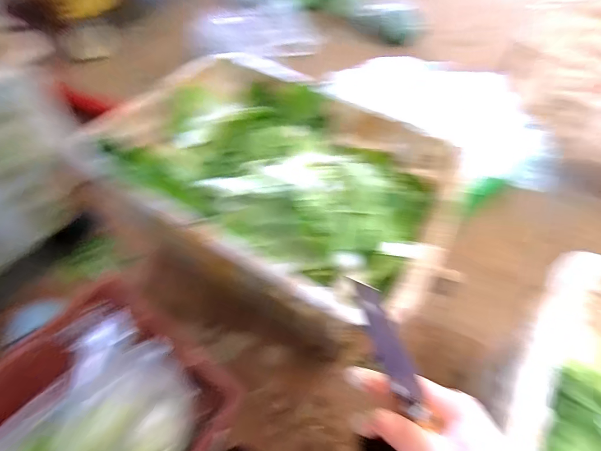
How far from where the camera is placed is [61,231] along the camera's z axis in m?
0.754

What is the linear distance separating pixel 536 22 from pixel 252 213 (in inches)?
60.25

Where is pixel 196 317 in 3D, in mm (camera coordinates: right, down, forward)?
(-237, 210, 738)

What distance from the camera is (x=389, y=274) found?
0.572 meters

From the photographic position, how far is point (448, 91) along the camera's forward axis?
1056 mm

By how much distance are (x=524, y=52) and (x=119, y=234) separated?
1.332 meters

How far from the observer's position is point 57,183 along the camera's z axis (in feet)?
2.266

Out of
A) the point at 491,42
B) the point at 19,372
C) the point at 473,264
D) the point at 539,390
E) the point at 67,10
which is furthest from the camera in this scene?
the point at 491,42

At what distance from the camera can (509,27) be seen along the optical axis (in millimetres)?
1442

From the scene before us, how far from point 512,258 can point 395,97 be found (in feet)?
1.986

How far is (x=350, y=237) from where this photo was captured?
1.920ft

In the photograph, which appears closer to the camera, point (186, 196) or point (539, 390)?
point (539, 390)

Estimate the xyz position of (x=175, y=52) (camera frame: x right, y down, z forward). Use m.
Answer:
(-0.706, -0.979, 1.838)

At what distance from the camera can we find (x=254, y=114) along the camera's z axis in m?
0.802

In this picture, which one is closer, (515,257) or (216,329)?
(216,329)

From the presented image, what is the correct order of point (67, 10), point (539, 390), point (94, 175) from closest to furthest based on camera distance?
point (539, 390) → point (94, 175) → point (67, 10)

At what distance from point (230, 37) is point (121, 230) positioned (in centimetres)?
107.1

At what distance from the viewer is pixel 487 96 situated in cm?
102.8

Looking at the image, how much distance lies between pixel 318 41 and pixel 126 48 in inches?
38.08

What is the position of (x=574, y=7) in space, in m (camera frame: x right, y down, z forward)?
(1.039, -0.828, 1.233)

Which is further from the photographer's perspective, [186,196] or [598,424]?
[186,196]

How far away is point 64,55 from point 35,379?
126.1 cm

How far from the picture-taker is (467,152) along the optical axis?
106.8cm
